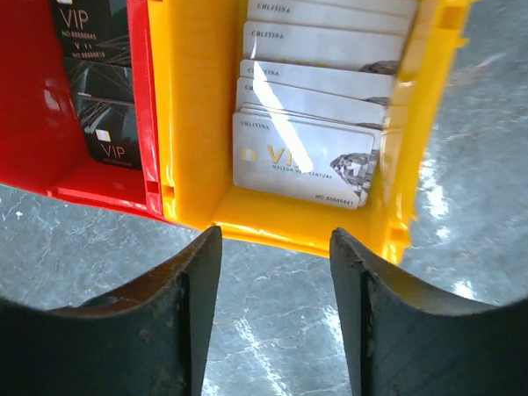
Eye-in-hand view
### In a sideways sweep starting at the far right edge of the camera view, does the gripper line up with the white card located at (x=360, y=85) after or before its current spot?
before

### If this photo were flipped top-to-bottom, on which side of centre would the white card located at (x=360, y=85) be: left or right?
right

